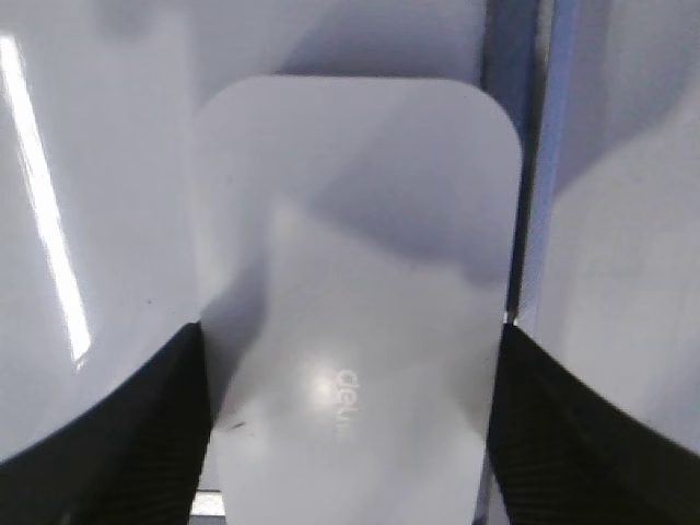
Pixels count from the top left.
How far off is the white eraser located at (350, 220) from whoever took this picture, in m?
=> about 0.100 m
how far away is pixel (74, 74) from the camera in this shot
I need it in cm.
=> about 12.5 cm
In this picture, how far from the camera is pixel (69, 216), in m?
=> about 0.140 m
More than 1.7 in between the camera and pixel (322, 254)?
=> yes
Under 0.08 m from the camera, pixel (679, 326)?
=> no
